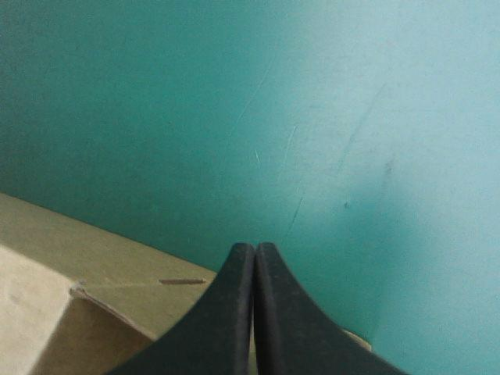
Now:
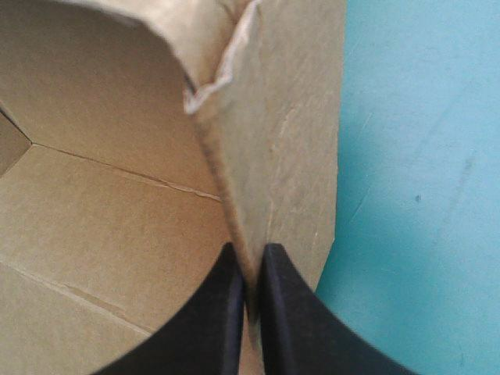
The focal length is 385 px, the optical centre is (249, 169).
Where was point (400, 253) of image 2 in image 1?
[335, 260]
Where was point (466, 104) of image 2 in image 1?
[381, 109]
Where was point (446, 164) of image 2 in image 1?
[368, 170]
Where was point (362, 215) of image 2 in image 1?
[297, 227]
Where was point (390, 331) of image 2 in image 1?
hidden
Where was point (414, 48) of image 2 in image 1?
[327, 58]
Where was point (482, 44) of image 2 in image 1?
[390, 48]
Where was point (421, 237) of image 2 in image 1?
[353, 242]
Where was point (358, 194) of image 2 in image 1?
[292, 207]
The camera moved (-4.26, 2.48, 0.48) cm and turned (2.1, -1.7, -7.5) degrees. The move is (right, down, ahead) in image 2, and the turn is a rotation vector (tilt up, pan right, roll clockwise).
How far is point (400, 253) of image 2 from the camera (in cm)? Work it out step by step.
In image 1: (335, 260)
Lens distortion: small
Corrected for the turn = (335, 260) rotated by (-2.1, 1.7, 7.5) degrees = (334, 287)
Shift in x = 334 - 400 = -66 px
Pixels from centre = 334 - 249 = 85 px
Depth = (focal length * move right - pixels from centre * move ahead) / shift = (385 * (-4.26) - 85 * 0.48) / (-66) = (-1640.1 - 40.8) / (-66) = -1680.9 / (-66) = 25.5 cm
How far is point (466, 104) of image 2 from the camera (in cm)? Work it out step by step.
In image 1: (381, 109)
Lens distortion: small
Corrected for the turn = (381, 109) rotated by (-2.1, 1.7, 7.5) degrees = (399, 141)
Shift in x = 399 - 466 = -67 px
Pixels from centre = 399 - 249 = 150 px
Depth = (focal length * move right - pixels from centre * move ahead) / shift = (385 * (-4.26) - 150 * 0.48) / (-67) = (-1640.1 - 72) / (-67) = -1712.1 / (-67) = 25.6 cm
